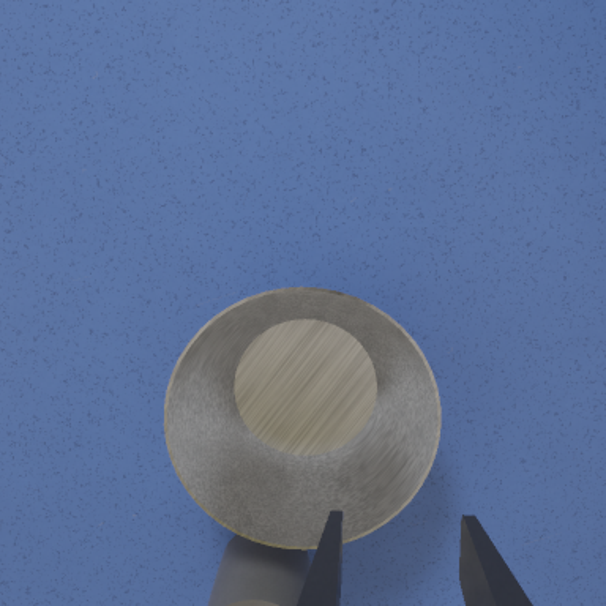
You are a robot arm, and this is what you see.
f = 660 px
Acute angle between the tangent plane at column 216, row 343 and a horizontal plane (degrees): 64
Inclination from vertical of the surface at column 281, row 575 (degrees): 1
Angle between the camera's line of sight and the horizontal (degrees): 79
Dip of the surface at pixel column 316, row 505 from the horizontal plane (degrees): 64
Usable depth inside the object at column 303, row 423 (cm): 5
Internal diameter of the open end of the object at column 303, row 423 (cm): 12
